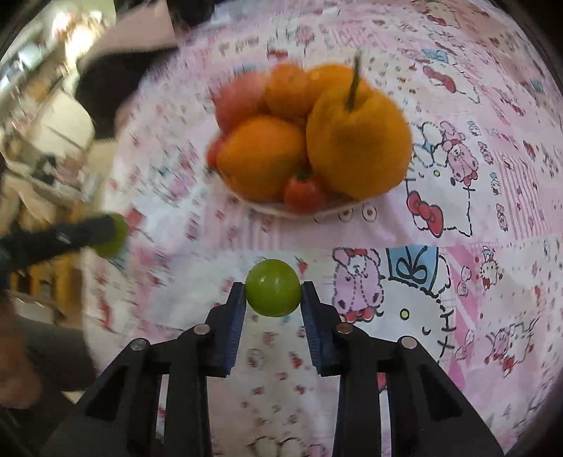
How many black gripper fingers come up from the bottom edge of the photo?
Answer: Two
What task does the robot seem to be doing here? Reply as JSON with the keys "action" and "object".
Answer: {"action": "picking up or placing", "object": "small round green item"}
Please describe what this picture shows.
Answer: A black two-fingered gripper is at a small round green item above a table with a pink and white patterned cloth, with a pile of orange and red fruit-like items behind it and another dark arm at the left.
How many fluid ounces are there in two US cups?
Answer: 16 fluid ounces
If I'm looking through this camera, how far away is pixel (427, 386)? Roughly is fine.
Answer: 4 centimetres.
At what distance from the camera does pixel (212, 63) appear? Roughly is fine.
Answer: 33 centimetres.
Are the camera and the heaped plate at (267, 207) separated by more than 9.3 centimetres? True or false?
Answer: True.
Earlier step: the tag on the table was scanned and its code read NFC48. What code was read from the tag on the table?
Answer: NFC48
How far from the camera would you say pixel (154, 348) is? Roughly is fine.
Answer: 7 centimetres.
